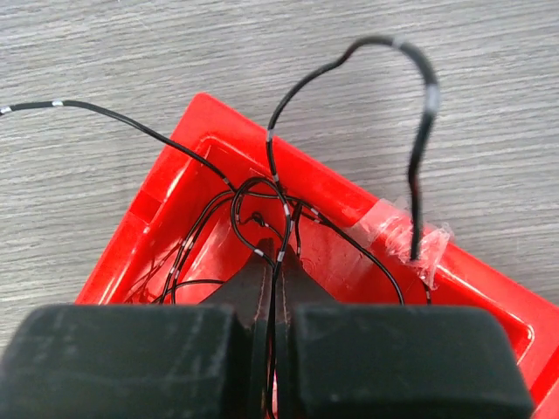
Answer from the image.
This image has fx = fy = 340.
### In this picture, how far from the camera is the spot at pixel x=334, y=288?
168 mm

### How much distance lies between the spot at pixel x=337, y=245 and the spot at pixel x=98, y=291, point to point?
106 mm

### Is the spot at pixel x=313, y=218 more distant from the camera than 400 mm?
nope

